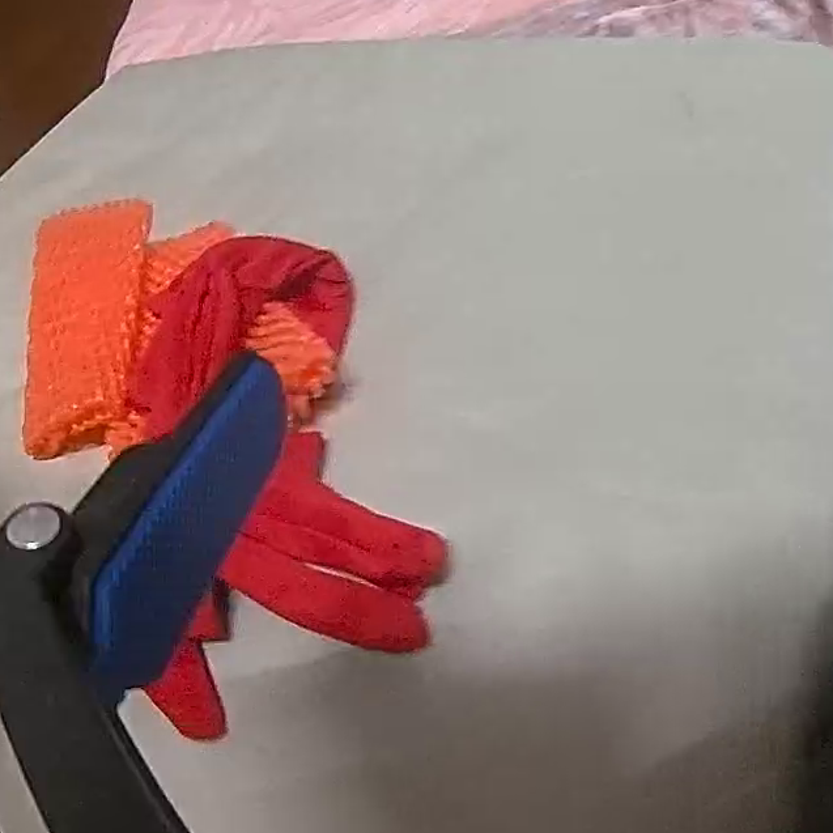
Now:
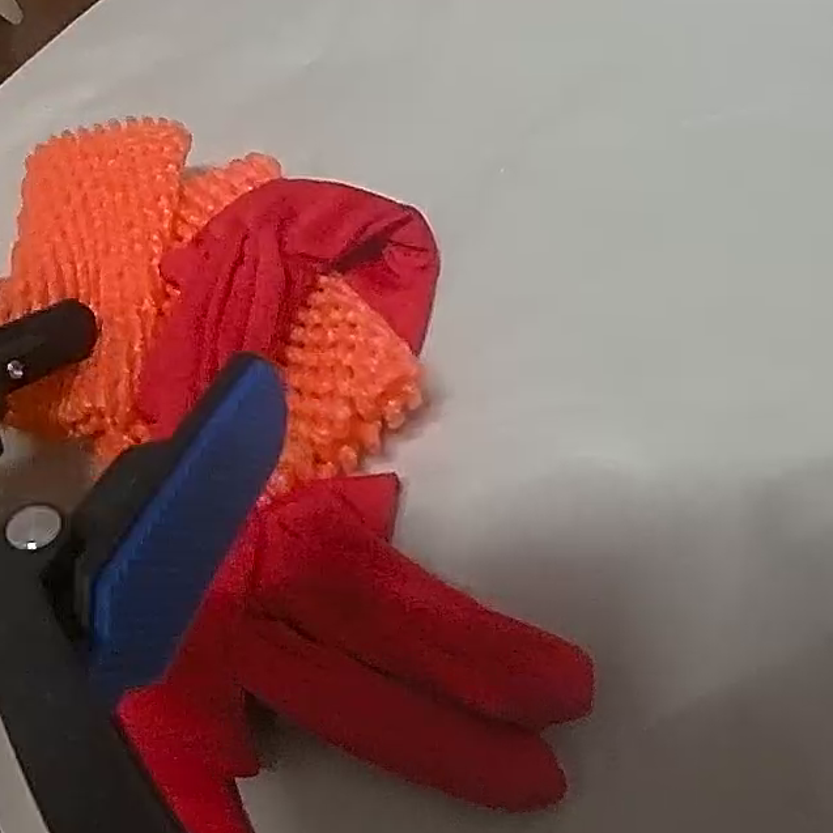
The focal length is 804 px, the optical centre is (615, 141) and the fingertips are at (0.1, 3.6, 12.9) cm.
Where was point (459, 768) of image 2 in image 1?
[358, 620]
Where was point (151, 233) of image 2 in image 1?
[125, 291]
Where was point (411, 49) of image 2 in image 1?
[338, 135]
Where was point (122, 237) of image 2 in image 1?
[103, 295]
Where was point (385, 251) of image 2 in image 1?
[312, 284]
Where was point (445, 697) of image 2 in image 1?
[350, 572]
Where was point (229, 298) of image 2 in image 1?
[198, 324]
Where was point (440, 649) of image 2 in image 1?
[347, 542]
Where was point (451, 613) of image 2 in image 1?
[357, 520]
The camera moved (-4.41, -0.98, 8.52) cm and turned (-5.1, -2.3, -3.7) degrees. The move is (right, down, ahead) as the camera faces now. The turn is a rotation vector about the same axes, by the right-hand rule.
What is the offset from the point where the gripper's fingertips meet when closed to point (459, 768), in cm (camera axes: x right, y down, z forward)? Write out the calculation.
In image 1: (358, 620)
Lens distortion: too large to triangulate
Depth: about 12.5 cm
Right of the camera: about -3.2 cm
Down from the camera: about 12.9 cm
From the fingertips = (right, down, depth) - fingertips = (-3.2, 12.9, 12.5) - (0.1, 3.6, 12.9) = (-3.3, 9.3, -0.4) cm
Would closing now pinch that exact spot? no
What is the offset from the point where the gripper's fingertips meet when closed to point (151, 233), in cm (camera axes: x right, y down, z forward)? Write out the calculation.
In image 1: (125, 291)
Lens distortion: too large to triangulate
Depth: about 23.4 cm
Right of the camera: about -15.5 cm
Down from the camera: about 3.0 cm
From the fingertips = (right, down, depth) - fingertips = (-15.5, 3.0, 23.4) - (0.1, 3.6, 12.9) = (-15.6, -0.6, 10.5) cm
Would closing now pinch that exact spot? no
